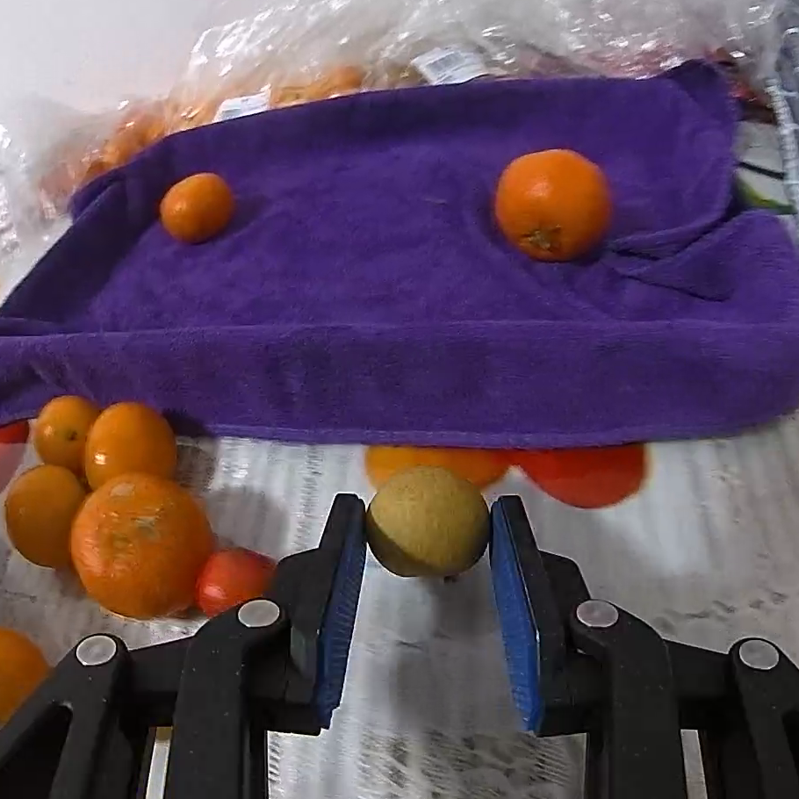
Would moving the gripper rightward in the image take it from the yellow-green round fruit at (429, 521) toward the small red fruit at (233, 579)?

no

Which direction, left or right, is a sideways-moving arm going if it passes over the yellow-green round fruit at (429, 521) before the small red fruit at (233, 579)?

left

